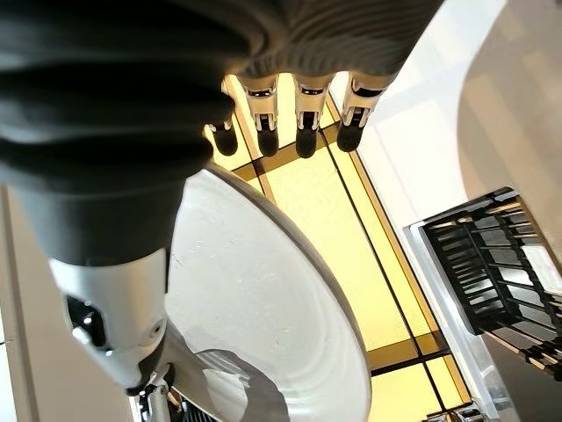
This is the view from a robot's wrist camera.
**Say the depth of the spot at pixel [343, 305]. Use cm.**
The depth is 11.8 cm.

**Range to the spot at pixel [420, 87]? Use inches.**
10.8 in from the camera.

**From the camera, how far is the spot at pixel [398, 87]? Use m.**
Roughly 0.311 m.

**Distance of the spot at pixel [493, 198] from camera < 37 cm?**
Yep.

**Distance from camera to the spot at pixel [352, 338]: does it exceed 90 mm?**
Yep.

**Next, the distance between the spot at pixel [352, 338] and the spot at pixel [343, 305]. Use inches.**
They're about 0.7 in apart.

